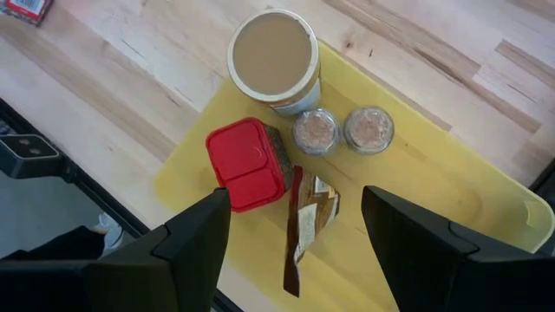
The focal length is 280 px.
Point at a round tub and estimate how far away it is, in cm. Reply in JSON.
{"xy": [273, 56], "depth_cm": 17.7}
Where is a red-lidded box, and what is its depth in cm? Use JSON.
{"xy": [247, 165], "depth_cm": 20.9}
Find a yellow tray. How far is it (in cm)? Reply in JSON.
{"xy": [434, 191], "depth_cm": 26.2}
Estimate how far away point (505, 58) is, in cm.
25.0
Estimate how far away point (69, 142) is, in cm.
33.7
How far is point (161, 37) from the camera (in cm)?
31.2
